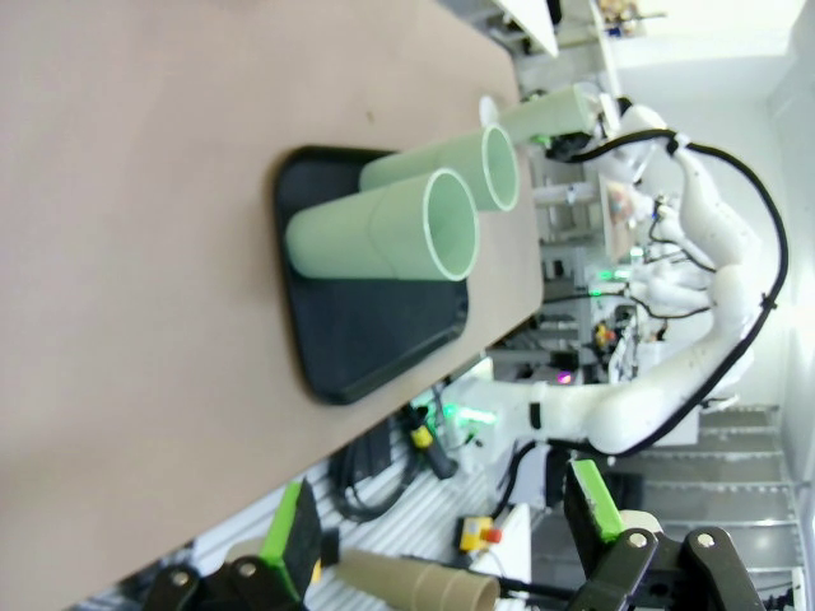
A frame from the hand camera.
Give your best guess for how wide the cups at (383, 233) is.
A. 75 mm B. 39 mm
A.
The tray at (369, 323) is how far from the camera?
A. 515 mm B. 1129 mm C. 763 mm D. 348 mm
A.
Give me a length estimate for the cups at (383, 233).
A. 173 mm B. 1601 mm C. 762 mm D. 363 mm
A.
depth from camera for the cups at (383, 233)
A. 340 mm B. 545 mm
A.
